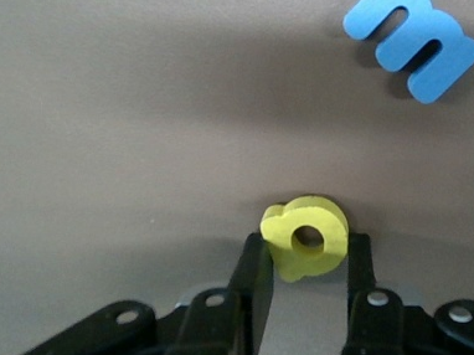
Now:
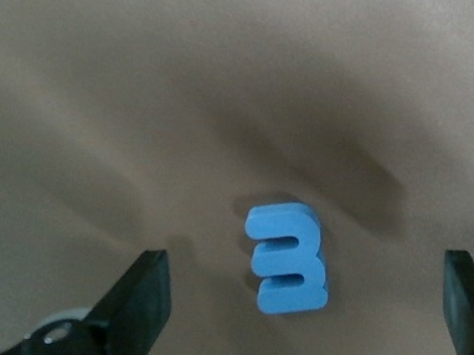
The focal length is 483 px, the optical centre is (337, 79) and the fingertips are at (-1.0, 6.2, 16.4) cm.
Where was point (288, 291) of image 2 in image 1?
[434, 64]
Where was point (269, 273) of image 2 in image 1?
[405, 61]
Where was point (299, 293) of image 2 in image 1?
[446, 59]
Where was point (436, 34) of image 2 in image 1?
out of view
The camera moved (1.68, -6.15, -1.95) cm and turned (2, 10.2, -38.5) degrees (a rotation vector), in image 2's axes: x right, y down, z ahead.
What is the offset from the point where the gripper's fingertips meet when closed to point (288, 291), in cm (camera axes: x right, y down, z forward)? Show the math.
In image 1: (434, 64)
Lens distortion: small
Without the rotation = (434, 64) rotated by (-2, -10.2, 38.5) degrees = (336, 115)
Disparity in y = 115 - 291 = -176 px
Pixels from centre = 115 - 79 = 36 px
Depth = (focal length × move down - pixels from centre × move ahead) / disparity = (483 × (-6.15) - 36 × (-1.95)) / (-176) = (-2970.45 - (-70.2)) / (-176) = -2900.25 / (-176) = 16.5 cm
Right of the camera = (x - centre x) × depth / focal length = (288 - 337) × 16.5 / 483 = -1.7 cm
Down from the camera = (y - centre y) × depth / focal length = (291 - 79) × 16.5 / 483 = 7.2 cm
From the fingertips = (right, down, depth) - fingertips = (-1.7, 7.2, 16.5) - (-1.0, 6.2, 16.4) = (-0.7, 1.0, 0.1) cm
Would the fingertips close on that exact spot? maybe
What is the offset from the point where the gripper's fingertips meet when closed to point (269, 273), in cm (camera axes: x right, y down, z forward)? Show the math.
In image 1: (405, 61)
Lens distortion: small
Without the rotation = (405, 61) rotated by (-2, -10.2, 38.5) degrees = (316, 95)
Disparity in y = 95 - 273 = -178 px
Pixels from centre = 95 - 79 = 16 px
Depth = (focal length × move down - pixels from centre × move ahead) / disparity = (483 × (-6.15) - 16 × (-1.95)) / (-178) = (-2970.45 - (-31.2)) / (-178) = -2939.25 / (-178) = 16.5 cm
Right of the camera = (x - centre x) × depth / focal length = (269 - 337) × 16.5 / 483 = -2.3 cm
Down from the camera = (y - centre y) × depth / focal length = (273 - 79) × 16.5 / 483 = 6.6 cm
From the fingertips = (right, down, depth) - fingertips = (-2.3, 6.6, 16.5) - (-1.0, 6.2, 16.4) = (-1.3, 0.4, 0.1) cm
Would the fingertips close on that exact spot? yes
